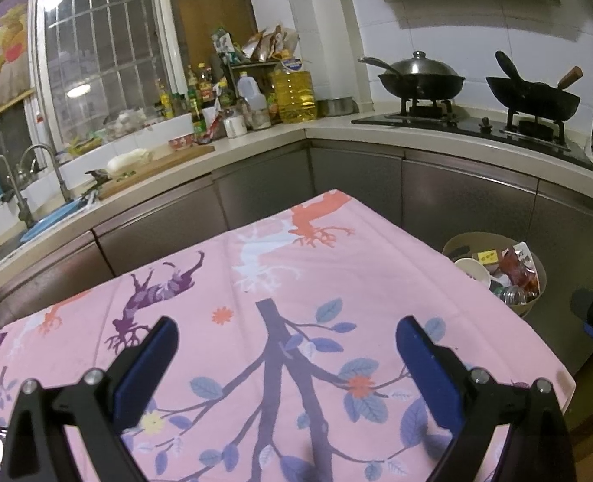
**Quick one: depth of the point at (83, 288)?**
54.6cm

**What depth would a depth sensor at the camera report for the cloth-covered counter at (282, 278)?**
39.2cm

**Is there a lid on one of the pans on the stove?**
Yes, there is.

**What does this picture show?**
It shows a kitchen with a pink patterned tablecloth in front, a counter with bottles and a cutting board, a stove with two pans, and a gripper's two jaws at the bottom.

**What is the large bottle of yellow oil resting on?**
The large bottle of yellow oil is on the kitchen counter in the corner.

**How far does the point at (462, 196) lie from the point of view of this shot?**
56.7cm

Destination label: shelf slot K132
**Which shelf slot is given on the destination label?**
The destination label gives shelf slot K132.

